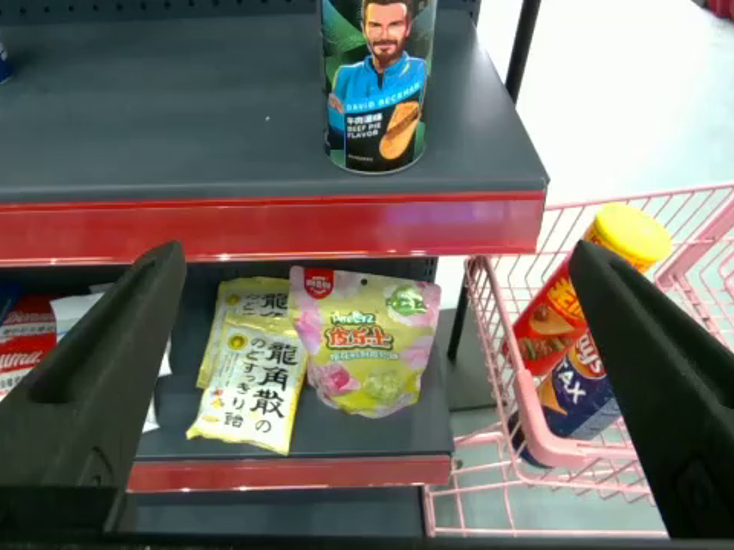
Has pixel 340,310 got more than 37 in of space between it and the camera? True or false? False.
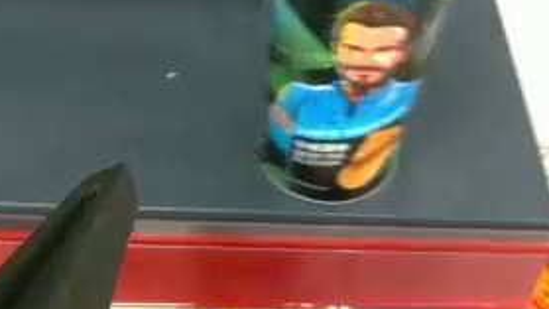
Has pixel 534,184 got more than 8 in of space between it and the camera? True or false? True.
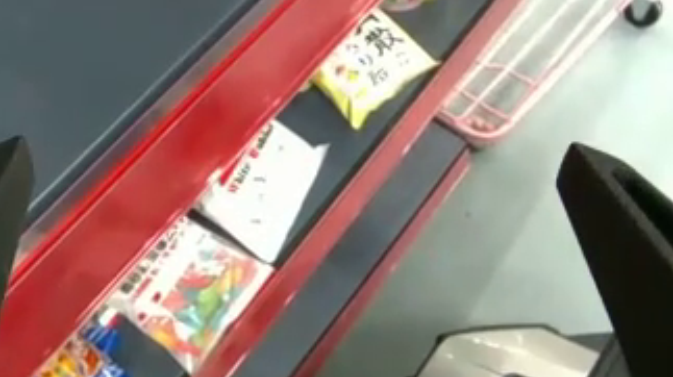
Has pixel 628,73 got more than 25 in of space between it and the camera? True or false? True.
